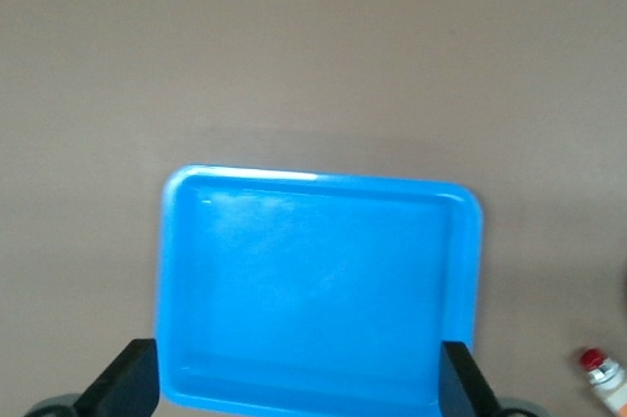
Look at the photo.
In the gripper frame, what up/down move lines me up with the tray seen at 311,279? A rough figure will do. 3 inches down
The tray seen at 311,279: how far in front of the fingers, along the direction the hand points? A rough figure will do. approx. 14 inches
